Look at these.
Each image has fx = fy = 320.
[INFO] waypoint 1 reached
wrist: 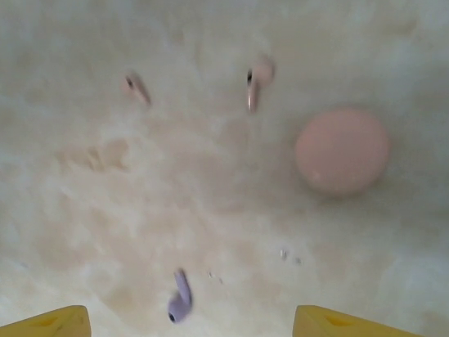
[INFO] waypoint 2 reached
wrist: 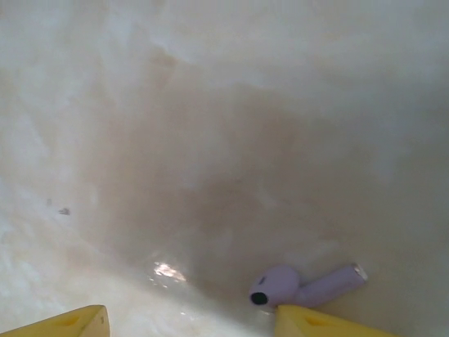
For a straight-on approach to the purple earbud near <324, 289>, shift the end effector 4.1 cm to the right and 0.5 cm up.
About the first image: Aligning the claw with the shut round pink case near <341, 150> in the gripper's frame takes 8.3 cm to the right and 2.0 cm up.
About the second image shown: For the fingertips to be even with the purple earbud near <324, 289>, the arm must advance 0.8 cm.
